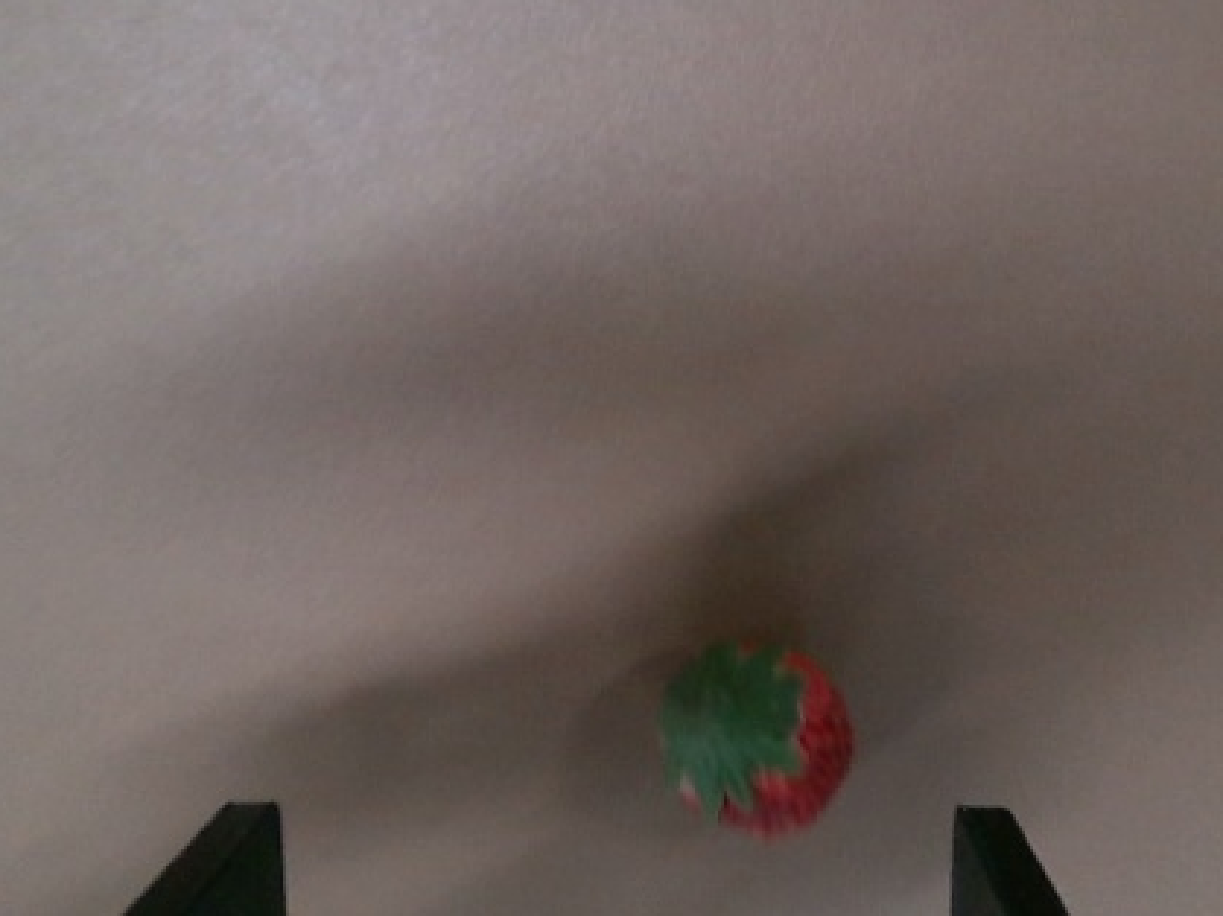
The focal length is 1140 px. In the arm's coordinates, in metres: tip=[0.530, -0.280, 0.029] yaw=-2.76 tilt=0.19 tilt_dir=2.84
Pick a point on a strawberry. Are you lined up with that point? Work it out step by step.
Strawberry: at (757, 727)
Going straight down, the gripper lands at: (604, 724)
Gap right in the picture ≈ 0.023 m
Gap up in the picture ≈ 0.007 m
Picture right, in the arm's axes = (cos(yaw), sin(yaw)) = (cos(-2.76), sin(-2.76)) = (-0.928, -0.372)
Picture up, in the arm's axes = (-sin(yaw), cos(yaw)) = (0.372, -0.928)
Move = gap right × picture right + gap up × picture up = 0.023 × (-0.928, -0.372) + 0.007 × (0.372, -0.928) = (-0.019, -0.015) m
Goal = tip + move = (0.530, -0.280) + (-0.019, -0.015) = (0.511, -0.295) m
Length of the move = √((-0.019)² + (-0.015)²) = 0.024 m
Lined up (within 0.02 m)? 0.024 ≥ 0.02, so no
